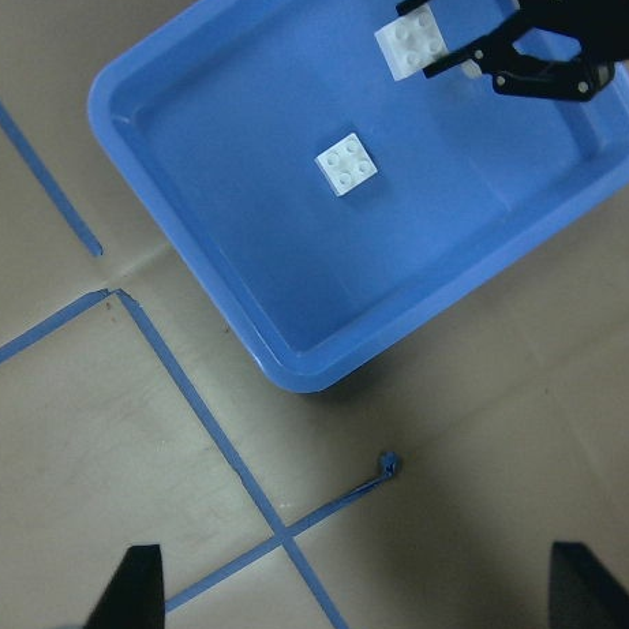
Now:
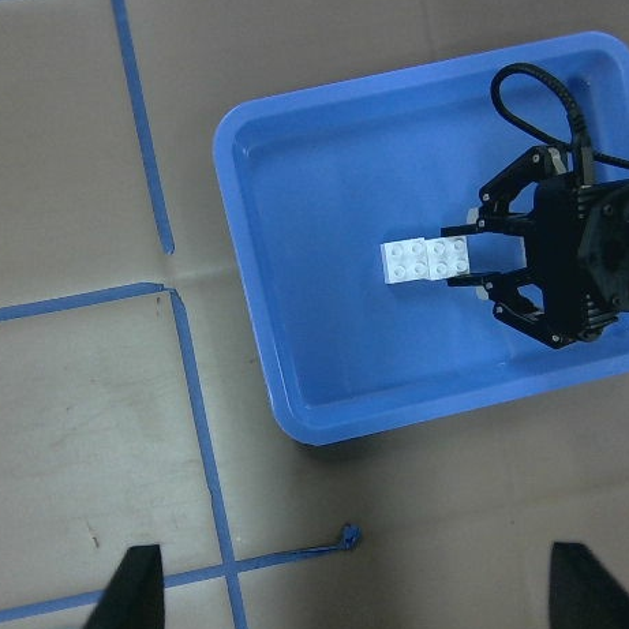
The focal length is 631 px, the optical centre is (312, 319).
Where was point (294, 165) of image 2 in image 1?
[187, 113]
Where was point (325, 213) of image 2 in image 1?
[240, 151]
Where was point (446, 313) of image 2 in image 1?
[404, 206]
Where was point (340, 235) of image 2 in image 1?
[264, 168]
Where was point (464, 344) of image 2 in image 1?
[434, 231]
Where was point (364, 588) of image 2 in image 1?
[423, 506]
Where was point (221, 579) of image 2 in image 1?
[279, 548]
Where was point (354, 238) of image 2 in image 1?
[279, 165]
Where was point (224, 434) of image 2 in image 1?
[227, 411]
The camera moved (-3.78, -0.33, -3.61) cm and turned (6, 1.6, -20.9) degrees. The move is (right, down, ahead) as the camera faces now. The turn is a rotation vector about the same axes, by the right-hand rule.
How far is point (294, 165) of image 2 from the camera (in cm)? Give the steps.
Same point in image 1: (187, 113)
Lens distortion: small
Without the rotation = (187, 113) rotated by (-6, -1.6, 20.9) degrees = (241, 149)
Disparity in x = 241 − 294 = -53 px
Pixels from centre = 241 − 312 = -71 px
Depth = (focal length × move right − pixels from centre × move ahead) / disparity = (631 × (-3.78) − (-71) × (-3.61)) / (-53) = (-2385.18 − 256.31) / (-53) = -2641.49 / (-53) = 49.8 cm
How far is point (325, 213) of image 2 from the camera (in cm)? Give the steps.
Same point in image 1: (240, 151)
Lens distortion: small
Without the rotation = (240, 151) rotated by (-6, -1.6, 20.9) degrees = (276, 201)
Disparity in x = 276 − 325 = -49 px
Pixels from centre = 276 − 312 = -36 px
Depth = (focal length × move right − pixels from centre × move ahead) / disparity = (631 × (-3.78) − (-36) × (-3.61)) / (-49) = (-2385.18 − 129.96) / (-49) = -2515.14 / (-49) = 51.3 cm
